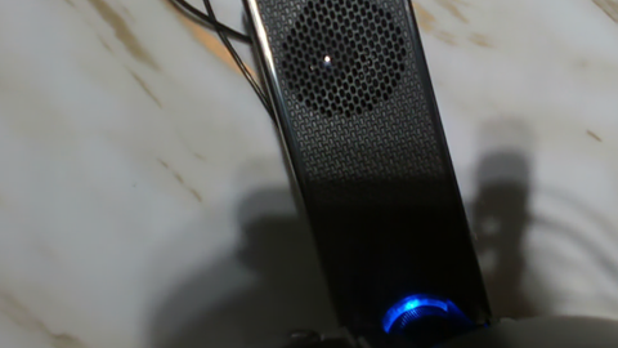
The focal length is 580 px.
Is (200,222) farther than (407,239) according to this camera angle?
Yes

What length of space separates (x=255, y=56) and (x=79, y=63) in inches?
3.16

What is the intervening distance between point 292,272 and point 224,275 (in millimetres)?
33

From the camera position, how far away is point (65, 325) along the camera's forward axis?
282mm

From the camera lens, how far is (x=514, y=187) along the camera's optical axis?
278mm

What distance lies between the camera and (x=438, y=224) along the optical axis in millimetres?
228

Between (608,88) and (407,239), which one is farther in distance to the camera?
(608,88)

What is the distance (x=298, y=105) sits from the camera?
21.6 centimetres

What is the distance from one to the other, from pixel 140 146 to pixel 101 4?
6.5 cm

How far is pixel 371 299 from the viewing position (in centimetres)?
23.0

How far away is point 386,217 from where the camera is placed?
22.5 cm

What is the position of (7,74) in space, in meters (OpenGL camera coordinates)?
(-0.137, 0.045, -0.269)

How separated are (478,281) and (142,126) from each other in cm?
16.4

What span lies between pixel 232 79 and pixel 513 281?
0.166 m

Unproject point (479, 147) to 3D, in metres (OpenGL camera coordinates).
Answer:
(0.081, 0.012, -0.276)

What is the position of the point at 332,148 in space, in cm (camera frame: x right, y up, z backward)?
(0.9, 0.9, -21.9)

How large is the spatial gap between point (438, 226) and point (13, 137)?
0.196 m

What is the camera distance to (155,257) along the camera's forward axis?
10.98 inches

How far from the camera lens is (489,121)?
27.5 centimetres

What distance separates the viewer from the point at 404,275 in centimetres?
22.9
